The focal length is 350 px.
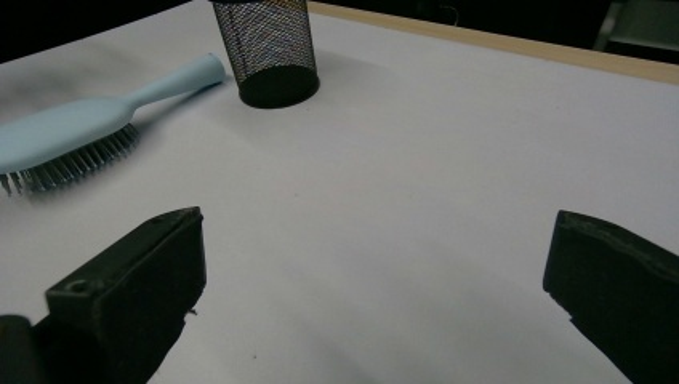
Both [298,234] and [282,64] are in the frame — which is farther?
[282,64]

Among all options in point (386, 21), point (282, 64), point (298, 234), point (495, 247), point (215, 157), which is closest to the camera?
point (495, 247)

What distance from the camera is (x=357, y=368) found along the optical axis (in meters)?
0.158

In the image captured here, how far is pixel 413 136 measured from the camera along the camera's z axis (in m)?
0.276

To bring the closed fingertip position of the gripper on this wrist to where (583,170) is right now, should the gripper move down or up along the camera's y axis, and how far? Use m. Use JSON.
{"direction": "up", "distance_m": 0.024}

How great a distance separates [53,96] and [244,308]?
394 millimetres

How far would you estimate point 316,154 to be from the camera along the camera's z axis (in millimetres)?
273

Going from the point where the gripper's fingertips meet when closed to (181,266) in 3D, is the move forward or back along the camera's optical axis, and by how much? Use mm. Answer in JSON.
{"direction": "back", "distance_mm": 35}

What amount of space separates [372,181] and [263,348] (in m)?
0.128

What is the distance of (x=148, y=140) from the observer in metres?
0.314

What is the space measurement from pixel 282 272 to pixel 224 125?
0.175 meters

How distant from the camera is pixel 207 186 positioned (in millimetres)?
260

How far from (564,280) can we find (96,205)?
11.54 inches

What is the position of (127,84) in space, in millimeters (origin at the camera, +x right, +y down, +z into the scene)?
(-248, -129, 406)

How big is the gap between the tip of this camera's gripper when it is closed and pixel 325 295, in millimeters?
89

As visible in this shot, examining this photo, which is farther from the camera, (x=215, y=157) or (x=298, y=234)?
(x=215, y=157)

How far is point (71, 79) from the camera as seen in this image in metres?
0.433

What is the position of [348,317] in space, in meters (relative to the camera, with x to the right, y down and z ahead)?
(0.005, 0.063, 0.176)

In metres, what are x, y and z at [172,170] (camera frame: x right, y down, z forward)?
(-0.133, -0.018, 0.278)

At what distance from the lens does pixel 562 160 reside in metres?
0.239

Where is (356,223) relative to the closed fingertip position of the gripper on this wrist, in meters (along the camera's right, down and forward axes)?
(0.002, 0.011, 0.107)

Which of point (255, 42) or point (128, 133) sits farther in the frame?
point (128, 133)

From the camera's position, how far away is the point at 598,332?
0.071 metres

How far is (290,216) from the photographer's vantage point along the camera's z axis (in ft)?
0.751

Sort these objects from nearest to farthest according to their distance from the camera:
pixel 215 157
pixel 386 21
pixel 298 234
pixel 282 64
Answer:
pixel 298 234 → pixel 215 157 → pixel 282 64 → pixel 386 21

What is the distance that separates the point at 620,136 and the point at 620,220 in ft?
0.286
